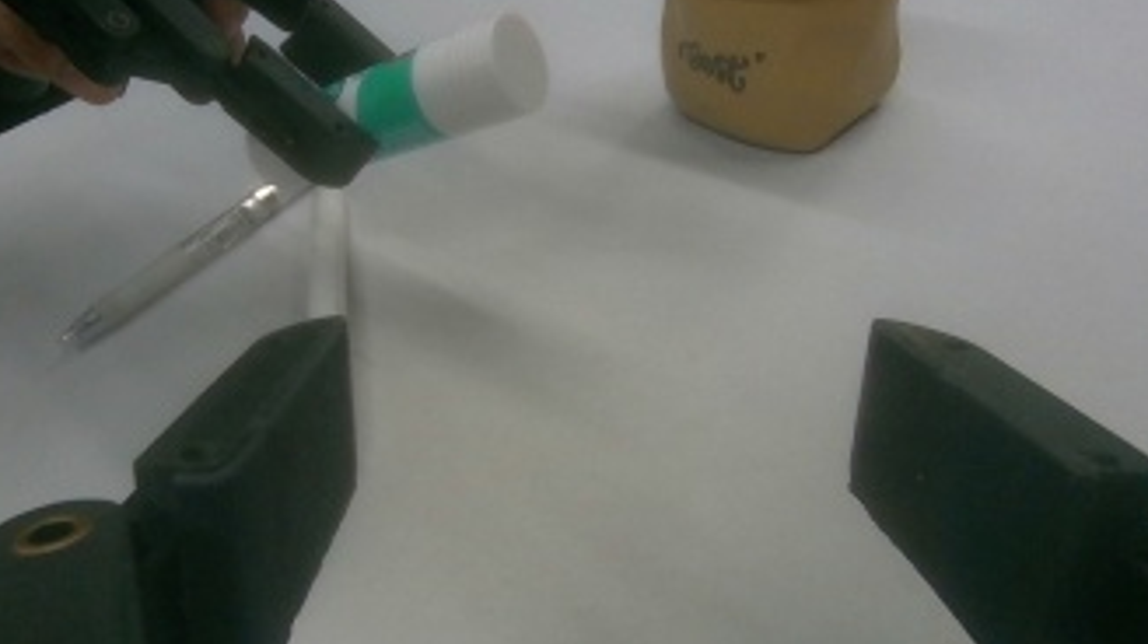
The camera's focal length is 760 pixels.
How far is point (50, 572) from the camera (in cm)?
5.8
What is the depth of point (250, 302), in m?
0.279
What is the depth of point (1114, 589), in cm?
6.7
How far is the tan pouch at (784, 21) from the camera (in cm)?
25.3
